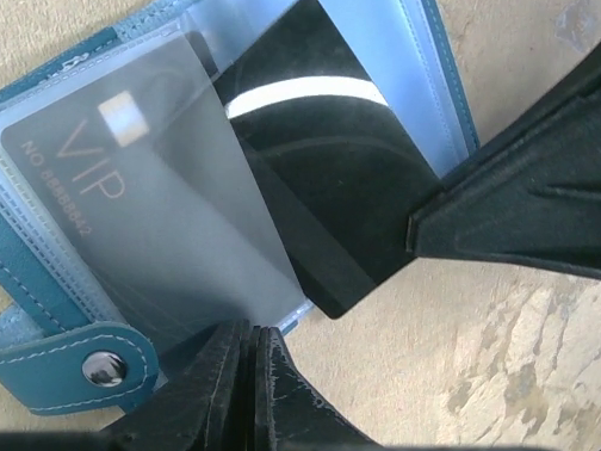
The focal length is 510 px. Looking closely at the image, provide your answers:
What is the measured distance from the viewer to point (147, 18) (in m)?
0.130

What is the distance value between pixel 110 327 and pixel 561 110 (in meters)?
0.127

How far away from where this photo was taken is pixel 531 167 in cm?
14.4

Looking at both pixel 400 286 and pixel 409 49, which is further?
pixel 400 286

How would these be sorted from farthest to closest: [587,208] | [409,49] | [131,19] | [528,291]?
1. [528,291]
2. [409,49]
3. [587,208]
4. [131,19]

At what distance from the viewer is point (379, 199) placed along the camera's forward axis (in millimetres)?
153

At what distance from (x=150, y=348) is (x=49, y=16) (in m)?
0.082

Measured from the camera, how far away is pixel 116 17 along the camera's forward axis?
5.06 inches

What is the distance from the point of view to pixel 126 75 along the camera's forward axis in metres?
0.119

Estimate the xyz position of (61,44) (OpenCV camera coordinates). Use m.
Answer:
(-0.058, -0.043, 0.122)

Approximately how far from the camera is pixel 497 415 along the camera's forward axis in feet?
0.814

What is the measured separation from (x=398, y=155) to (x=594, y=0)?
0.154 m

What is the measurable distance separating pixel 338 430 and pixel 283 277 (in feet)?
0.258

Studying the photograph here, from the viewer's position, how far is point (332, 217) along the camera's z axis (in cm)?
15.1

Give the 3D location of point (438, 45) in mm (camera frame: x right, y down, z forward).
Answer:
(47, -62, 181)

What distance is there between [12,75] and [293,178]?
7.3 centimetres

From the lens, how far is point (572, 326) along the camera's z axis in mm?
271

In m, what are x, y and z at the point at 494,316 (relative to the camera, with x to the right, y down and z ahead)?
(0.087, 0.041, 0.233)

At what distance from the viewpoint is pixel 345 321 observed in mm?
185

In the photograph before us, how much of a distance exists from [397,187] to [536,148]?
38mm

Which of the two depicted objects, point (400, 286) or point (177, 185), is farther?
point (400, 286)

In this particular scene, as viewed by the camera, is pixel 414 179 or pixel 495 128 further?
pixel 495 128

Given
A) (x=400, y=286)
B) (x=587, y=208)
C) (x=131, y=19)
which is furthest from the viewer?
(x=400, y=286)
